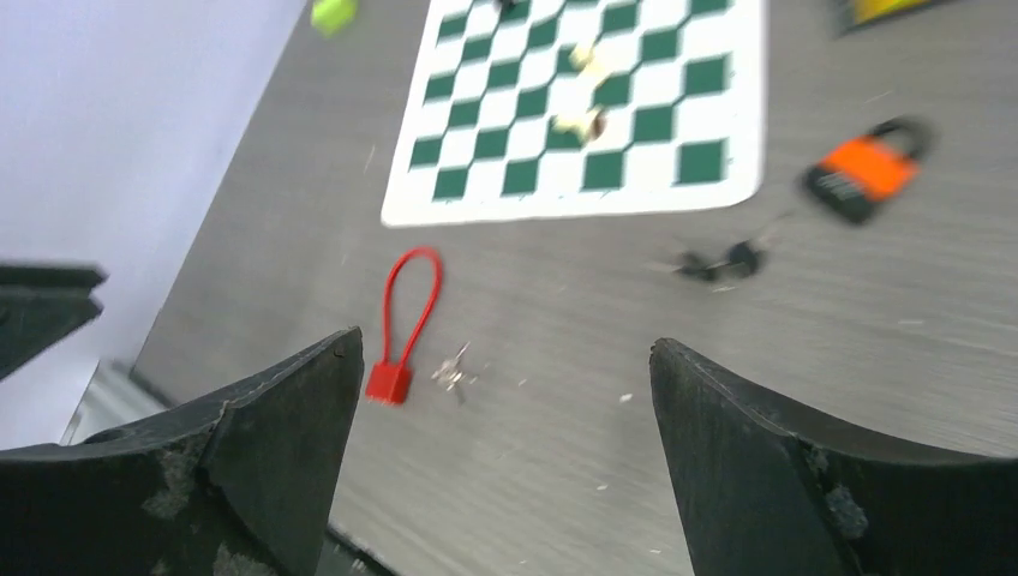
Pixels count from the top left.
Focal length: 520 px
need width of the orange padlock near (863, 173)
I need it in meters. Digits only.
0.043
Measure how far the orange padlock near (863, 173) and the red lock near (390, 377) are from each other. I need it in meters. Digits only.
0.365
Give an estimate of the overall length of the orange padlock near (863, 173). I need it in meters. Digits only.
0.078
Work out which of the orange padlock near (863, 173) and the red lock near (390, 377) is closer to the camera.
orange padlock
